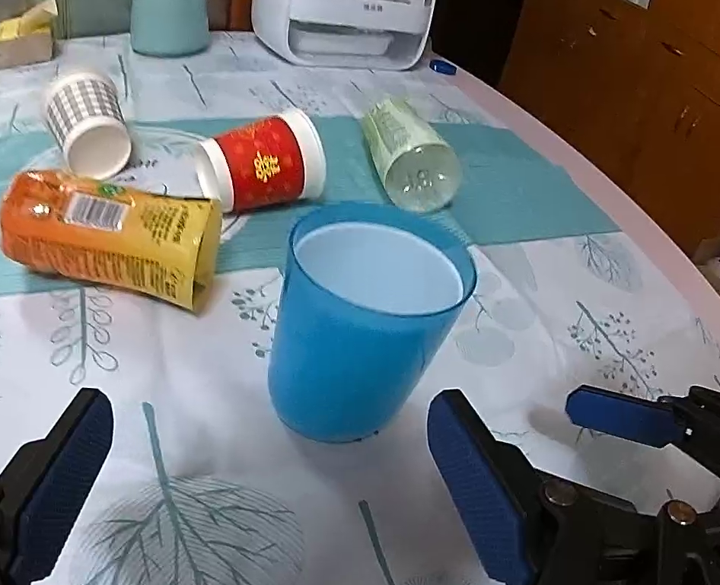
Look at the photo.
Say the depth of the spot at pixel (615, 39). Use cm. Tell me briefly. Depth: 154.3 cm.
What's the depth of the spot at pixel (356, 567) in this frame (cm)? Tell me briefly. 17.8 cm or so.
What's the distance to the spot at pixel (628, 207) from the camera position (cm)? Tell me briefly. Somewhere near 54.2 cm.
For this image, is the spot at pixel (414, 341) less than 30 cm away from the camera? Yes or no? Yes
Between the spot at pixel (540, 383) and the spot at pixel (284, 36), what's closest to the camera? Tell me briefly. The spot at pixel (540, 383).
